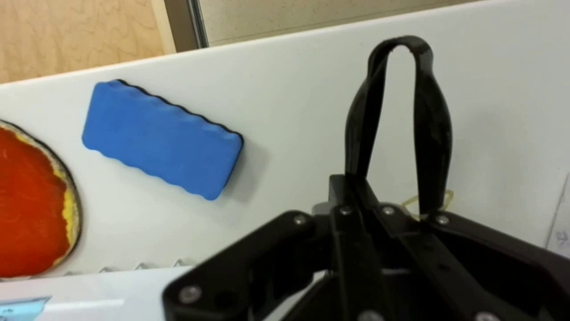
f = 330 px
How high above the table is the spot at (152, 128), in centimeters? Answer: 1.9 cm
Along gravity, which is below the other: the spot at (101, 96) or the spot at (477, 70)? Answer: the spot at (477, 70)
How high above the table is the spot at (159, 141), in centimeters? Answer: 2.0 cm
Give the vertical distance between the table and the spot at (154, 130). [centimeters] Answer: 1.9 cm
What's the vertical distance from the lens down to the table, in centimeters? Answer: 23.5 cm
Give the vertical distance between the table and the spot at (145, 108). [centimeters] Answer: 1.8 cm
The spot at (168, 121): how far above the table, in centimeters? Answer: 1.8 cm
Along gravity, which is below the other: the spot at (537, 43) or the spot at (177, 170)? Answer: the spot at (537, 43)
